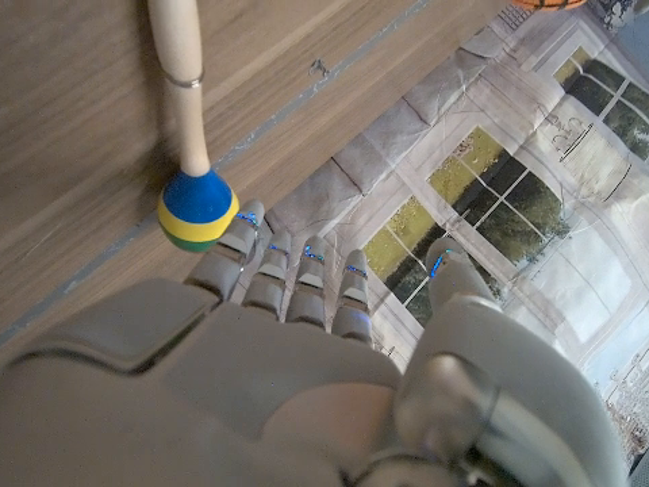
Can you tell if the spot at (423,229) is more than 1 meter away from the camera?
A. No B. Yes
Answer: A
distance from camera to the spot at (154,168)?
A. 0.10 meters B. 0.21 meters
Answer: B
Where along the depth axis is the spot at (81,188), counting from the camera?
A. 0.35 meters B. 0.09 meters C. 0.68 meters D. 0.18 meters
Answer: D
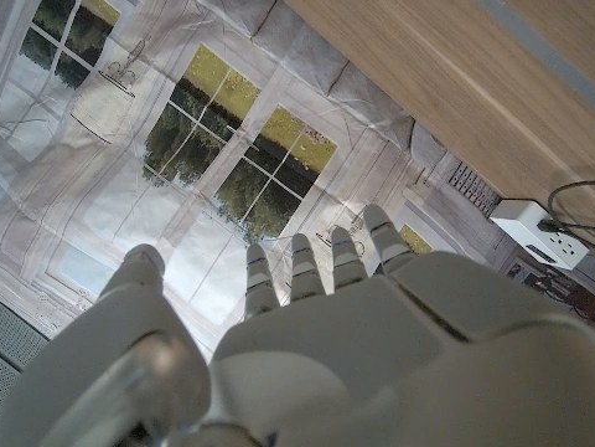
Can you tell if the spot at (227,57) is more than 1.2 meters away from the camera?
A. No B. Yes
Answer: A
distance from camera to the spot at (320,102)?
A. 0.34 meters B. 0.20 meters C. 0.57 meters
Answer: C
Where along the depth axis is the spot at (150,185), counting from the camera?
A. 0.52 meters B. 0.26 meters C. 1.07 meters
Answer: A
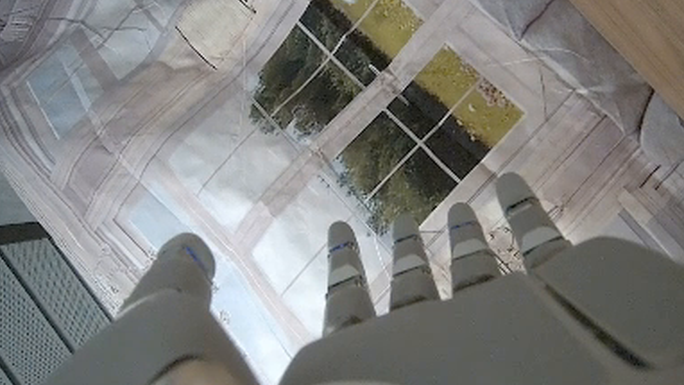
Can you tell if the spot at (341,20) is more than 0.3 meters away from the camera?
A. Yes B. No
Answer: A
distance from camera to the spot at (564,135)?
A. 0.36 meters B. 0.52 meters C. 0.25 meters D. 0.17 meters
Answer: B
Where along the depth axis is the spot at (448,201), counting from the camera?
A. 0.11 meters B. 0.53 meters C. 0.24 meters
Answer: B
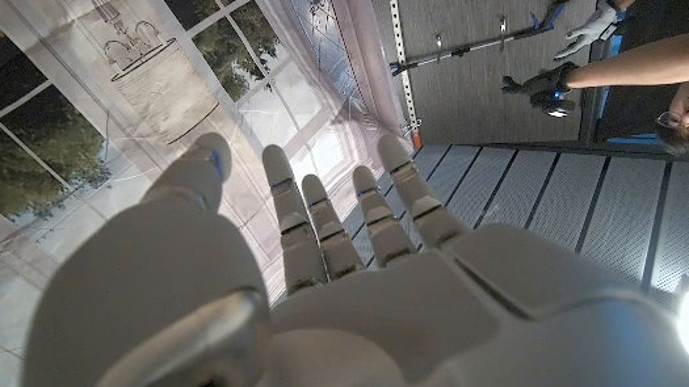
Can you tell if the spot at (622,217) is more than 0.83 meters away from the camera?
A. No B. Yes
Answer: B
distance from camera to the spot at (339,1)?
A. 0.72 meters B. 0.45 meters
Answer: A
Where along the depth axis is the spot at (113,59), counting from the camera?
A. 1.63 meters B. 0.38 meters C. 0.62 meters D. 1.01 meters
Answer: B
